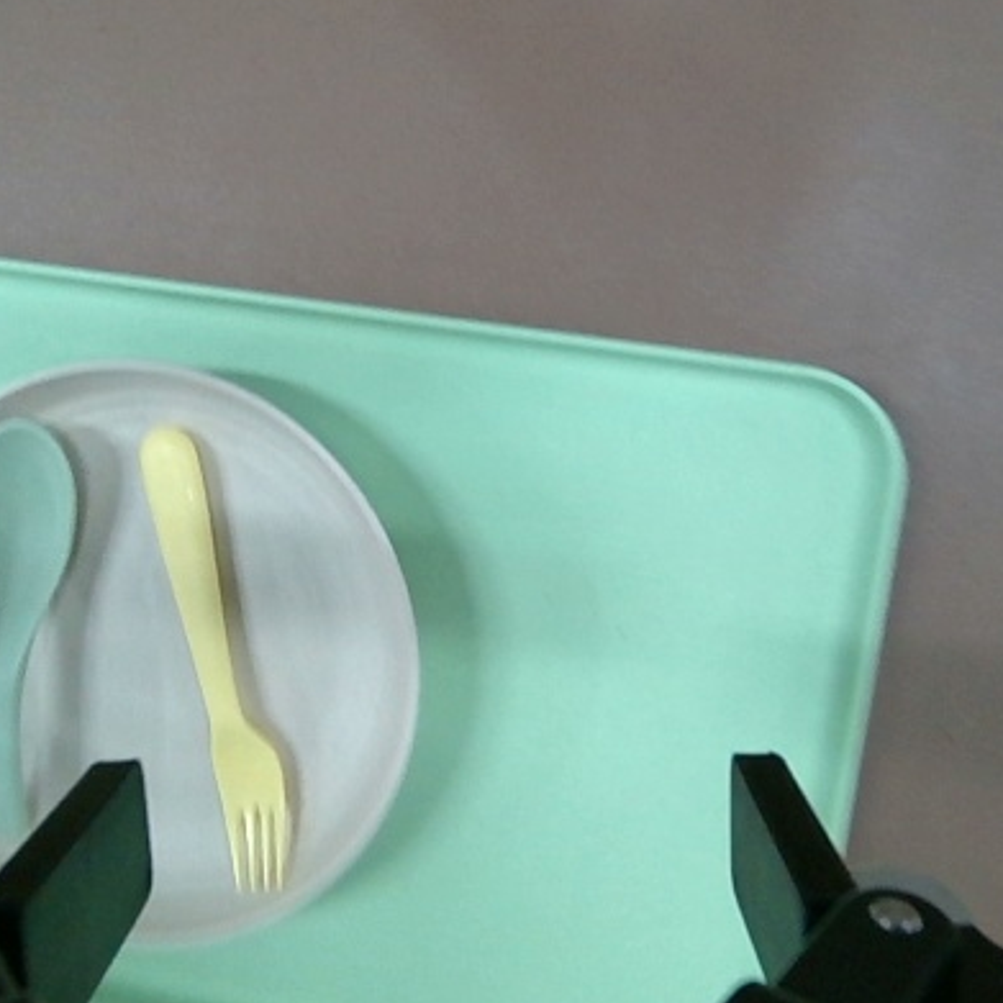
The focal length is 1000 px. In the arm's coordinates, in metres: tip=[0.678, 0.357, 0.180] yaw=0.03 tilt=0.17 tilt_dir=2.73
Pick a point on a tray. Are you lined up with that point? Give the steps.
Tray: at (657, 614)
Going straight down, the gripper lands at: (547, 568)
Error right in the image ≈ 0.037 m
Error up in the image ≈ -0.015 m
Image right, in the arm's axes = (cos(yaw), sin(yaw)) = (cos(0.03), sin(0.03)) = (1.000, 0.030)
Image up, in the arm's axes = (-sin(yaw), cos(yaw)) = (-0.030, 1.000)
Move = error right × image right + error up × image up = 0.037 × (1.000, 0.030) + (-0.015) × (-0.030, 1.000) = (0.037, -0.014) m
Goal = tip + move = (0.678, 0.357) + (0.037, -0.014) = (0.715, 0.343) m
Distance to move = √(0.037² + (-0.014)²) = 0.040 m
Lined up (within 0.02 m)? 0.040 ≥ 0.02, so no
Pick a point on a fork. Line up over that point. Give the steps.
Fork: at (211, 642)
Going straight down, the gripper lands at: (547, 568)
Error right in the image ≈ -0.117 m
Error up in the image ≈ -0.026 m
Image right, in the arm's axes = (cos(yaw), sin(yaw)) = (cos(0.03), sin(0.03)) = (1.000, 0.030)
Image up, in the arm's axes = (-sin(yaw), cos(yaw)) = (-0.030, 1.000)
Move = error right × image right + error up × image up = -0.117 × (1.000, 0.030) + (-0.026) × (-0.030, 1.000) = (-0.116, -0.030) m
Goal = tip + move = (0.678, 0.357) + (-0.116, -0.030) = (0.562, 0.327) m
Distance to move = √((-0.116)² + (-0.030)²) = 0.120 m
Lined up before moving (within 0.02 m)? 0.120 ≥ 0.02, so no
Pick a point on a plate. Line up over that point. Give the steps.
Plate: at (334, 642)
Going straight down, the gripper lands at: (547, 568)
Error right in the image ≈ -0.074 m
Error up in the image ≈ -0.026 m
Image right, in the arm's axes = (cos(yaw), sin(yaw)) = (cos(0.03), sin(0.03)) = (1.000, 0.030)
Image up, in the arm's axes = (-sin(yaw), cos(yaw)) = (-0.030, 1.000)
Move = error right × image right + error up × image up = -0.074 × (1.000, 0.030) + (-0.026) × (-0.030, 1.000) = (-0.073, -0.028) m
Goal = tip + move = (0.678, 0.357) + (-0.073, -0.028) = (0.605, 0.329) m
Distance to move = √((-0.073)² + (-0.028)²) = 0.078 m
Lined up before moving (within 0.02 m)? 0.078 ≥ 0.02, so no
